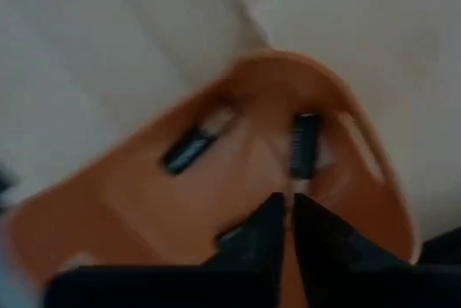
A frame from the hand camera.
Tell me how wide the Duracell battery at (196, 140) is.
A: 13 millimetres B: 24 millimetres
A: 13 millimetres
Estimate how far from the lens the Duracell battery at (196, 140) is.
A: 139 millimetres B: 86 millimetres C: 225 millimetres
A: 139 millimetres
